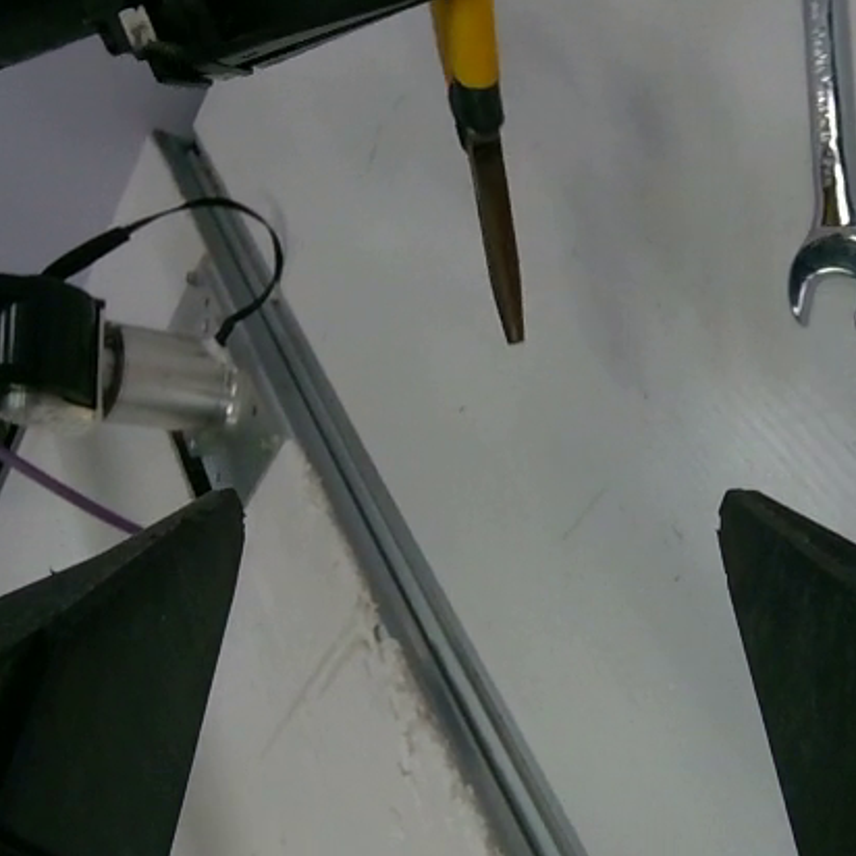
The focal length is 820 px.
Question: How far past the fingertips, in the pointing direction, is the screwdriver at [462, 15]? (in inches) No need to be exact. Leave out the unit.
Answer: 6

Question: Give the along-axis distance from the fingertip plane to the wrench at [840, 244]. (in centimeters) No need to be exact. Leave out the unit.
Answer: 13

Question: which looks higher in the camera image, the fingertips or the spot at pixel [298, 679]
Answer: the fingertips

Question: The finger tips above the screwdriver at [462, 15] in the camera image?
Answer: no

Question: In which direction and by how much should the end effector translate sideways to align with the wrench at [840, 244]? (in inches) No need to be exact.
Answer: 5 to the right

